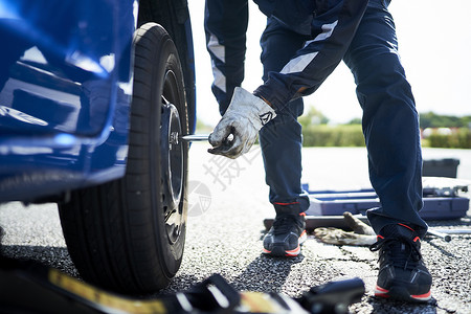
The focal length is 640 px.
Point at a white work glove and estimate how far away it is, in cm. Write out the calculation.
Pixel: (240, 125)
Opposite edges: (219, 154), (259, 97)
Apparent size = √((259 - 219)² + (154 - 97)²) = 70 px
Physical size ≈ 17.1 cm
Distance from the camera = focal length · physical size / apparent size = 640 · 17.1 / 70 = 156.3 cm
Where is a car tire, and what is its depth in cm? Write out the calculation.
Pixel: (149, 186)
Opposite edges: (117, 291), (167, 34)
Apparent size = √((167 - 117)² + (291 - 34)²) = 262 px
Physical size ≈ 56.3 cm
Distance from the camera = focal length · physical size / apparent size = 640 · 56.3 / 262 = 137.5 cm
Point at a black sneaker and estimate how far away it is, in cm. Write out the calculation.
Pixel: (401, 265)
Opposite edges: (391, 225), (409, 300)
Apparent size = √((409 - 391)² + (300 - 225)²) = 77 px
Physical size ≈ 18.4 cm
Distance from the camera = focal length · physical size / apparent size = 640 · 18.4 / 77 = 152.9 cm
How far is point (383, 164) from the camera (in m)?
1.64
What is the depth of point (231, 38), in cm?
215.3
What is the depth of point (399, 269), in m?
1.51
